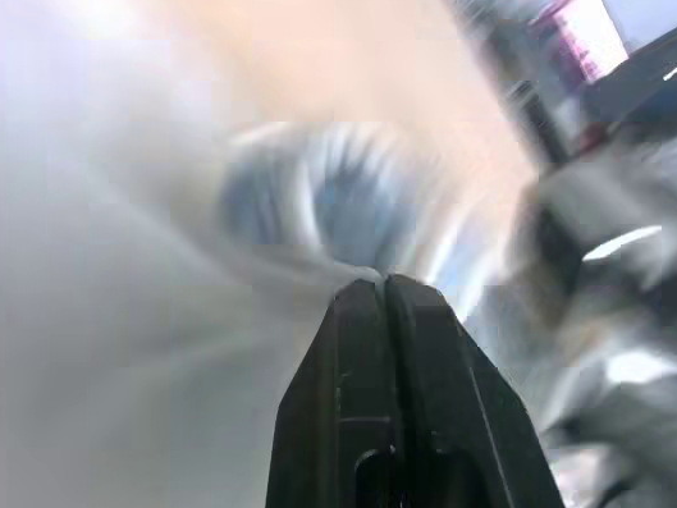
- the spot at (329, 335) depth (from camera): 7.3cm.
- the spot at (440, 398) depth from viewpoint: 6.2cm.
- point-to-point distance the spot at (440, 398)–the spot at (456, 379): 0.4cm.
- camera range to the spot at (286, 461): 5.8cm.
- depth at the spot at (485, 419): 6.0cm.
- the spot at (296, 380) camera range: 6.9cm.
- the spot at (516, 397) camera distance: 6.6cm.
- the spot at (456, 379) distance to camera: 6.4cm.
